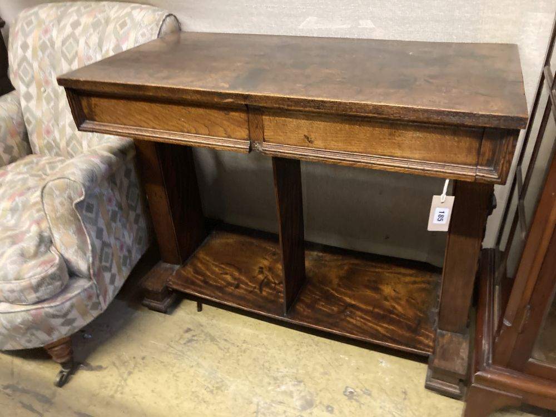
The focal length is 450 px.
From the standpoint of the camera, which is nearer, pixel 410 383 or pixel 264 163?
pixel 410 383

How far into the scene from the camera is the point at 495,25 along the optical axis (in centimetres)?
105

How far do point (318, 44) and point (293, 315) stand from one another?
2.36 feet

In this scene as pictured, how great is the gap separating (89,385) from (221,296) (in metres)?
0.43

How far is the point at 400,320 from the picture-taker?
1.22 m

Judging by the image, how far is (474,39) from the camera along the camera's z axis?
1.09m

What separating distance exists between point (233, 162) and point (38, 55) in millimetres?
707

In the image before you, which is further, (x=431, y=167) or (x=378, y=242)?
(x=378, y=242)

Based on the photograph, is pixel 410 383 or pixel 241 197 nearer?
pixel 410 383

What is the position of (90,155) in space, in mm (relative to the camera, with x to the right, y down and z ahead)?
(-483, -136, 1172)

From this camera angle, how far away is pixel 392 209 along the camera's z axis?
4.57 ft

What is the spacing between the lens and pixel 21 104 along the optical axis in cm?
153

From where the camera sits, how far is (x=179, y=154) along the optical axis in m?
1.35

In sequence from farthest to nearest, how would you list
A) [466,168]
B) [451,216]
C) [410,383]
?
[410,383] > [451,216] > [466,168]

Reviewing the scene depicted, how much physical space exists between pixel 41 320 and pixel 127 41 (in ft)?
2.60

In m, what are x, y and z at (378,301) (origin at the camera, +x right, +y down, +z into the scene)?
(0.28, 0.26, 1.28)

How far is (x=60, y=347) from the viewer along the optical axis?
3.97 feet

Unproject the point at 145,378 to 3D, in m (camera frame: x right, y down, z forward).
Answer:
(-0.36, 0.47, 1.25)

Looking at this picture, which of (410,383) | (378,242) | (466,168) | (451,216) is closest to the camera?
(466,168)

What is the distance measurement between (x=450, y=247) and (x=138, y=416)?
2.87 feet

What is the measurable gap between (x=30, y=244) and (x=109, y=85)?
460mm

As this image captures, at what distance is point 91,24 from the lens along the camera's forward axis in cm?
137

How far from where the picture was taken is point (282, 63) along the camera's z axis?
998mm
